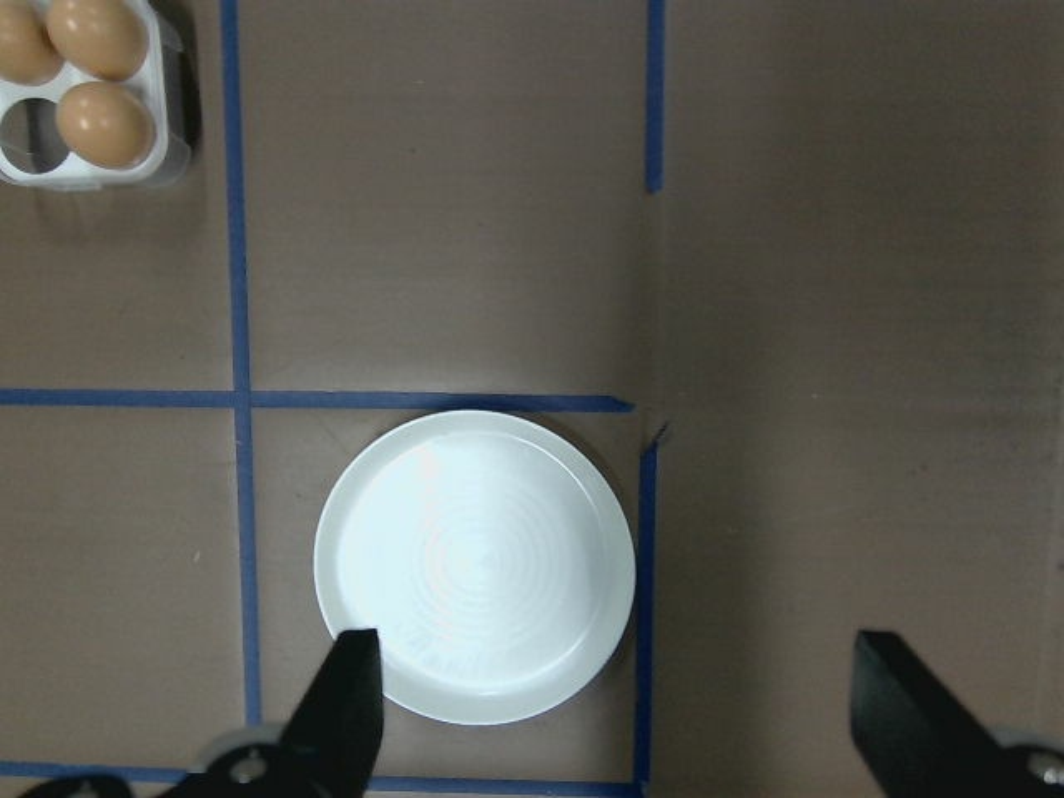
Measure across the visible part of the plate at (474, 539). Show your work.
True span ≈ 18.9 cm
Edges: (370, 446), (584, 685)
Span in the image = √((584 − 370)² + (685 − 446)²) = 321 px
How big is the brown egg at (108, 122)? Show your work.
True span ≈ 4.1 cm
Edges: (76, 154), (134, 97)
Span in the image = √((134 − 76)² + (154 − 97)²) = 81 px
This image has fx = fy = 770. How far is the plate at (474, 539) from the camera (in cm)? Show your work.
Depth = focal length × true span / span in the image = 770 × 18.9 / 321 = 45.3 cm
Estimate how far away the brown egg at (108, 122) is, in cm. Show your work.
Depth = focal length × true span / span in the image = 770 × 4.1 / 81 = 39.0 cm
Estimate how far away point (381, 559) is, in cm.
45.6
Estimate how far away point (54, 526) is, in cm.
46.7
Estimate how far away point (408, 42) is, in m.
0.430
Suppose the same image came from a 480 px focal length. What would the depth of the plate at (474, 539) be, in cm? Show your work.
Depth = focal length × true span / span in the image = 480 × 18.9 / 321 = 28.3 cm
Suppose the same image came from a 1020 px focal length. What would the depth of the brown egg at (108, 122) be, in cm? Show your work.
Depth = focal length × true span / span in the image = 1020 × 4.1 / 81 = 51.6 cm
